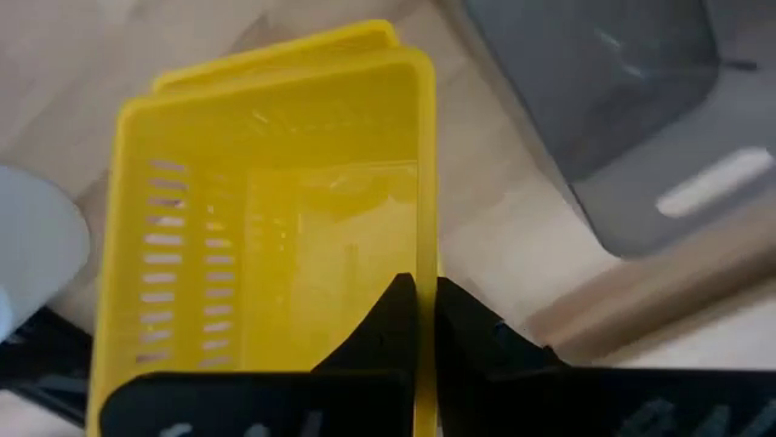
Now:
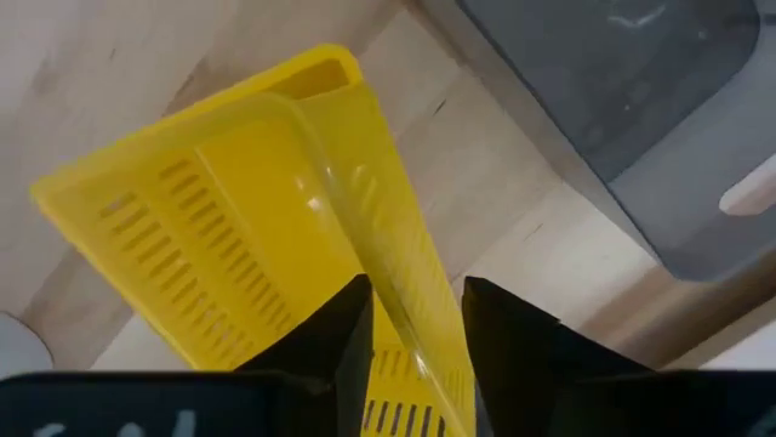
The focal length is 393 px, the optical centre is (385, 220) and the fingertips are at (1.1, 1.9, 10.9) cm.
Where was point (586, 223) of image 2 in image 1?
[554, 214]
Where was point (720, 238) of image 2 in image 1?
[651, 229]
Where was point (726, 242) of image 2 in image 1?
[655, 232]
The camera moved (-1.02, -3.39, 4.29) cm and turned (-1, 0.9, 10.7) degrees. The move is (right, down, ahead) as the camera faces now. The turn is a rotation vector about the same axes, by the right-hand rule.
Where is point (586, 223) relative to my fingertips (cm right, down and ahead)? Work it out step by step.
Match in image 1: (554, 214)
Lens distortion: small
Corrected for the turn = (554, 214) rotated by (1, -0.9, -10.7) degrees = (542, 177)
Parallax in y = 177 − 223 = -46 px
Pixels from centre = 177 − 220 = -43 px
Depth = (focal length × move down − pixels from centre × move ahead) / parallax = (393 × (-3.39) − (-43) × 4.29) / (-46) = (-1332.27 − (-184.47)) / (-46) = -1147.8 / (-46) = 25.0 cm
Right of the camera = (x − centre x) × depth / focal length = (586 − 385) × 25.0 / 393 = 12.8 cm
Down from the camera = (y − centre y) × depth / focal length = (223 − 220) × 25.0 / 393 = 0.2 cm
From the fingertips = (right, down, depth) − fingertips = (12.8, 0.2, 25.0) − (1.1, 1.9, 10.9) = (11.7, -1.7, 14.1) cm
Would the fingertips close on that exact spot? no
